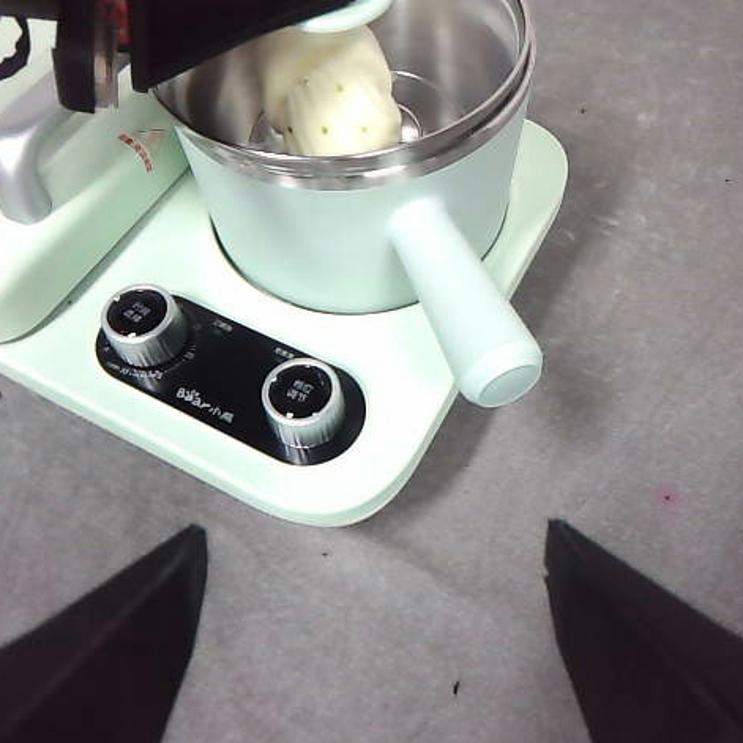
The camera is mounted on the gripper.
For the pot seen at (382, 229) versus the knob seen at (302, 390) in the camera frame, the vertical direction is up.
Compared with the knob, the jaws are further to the right in the image.
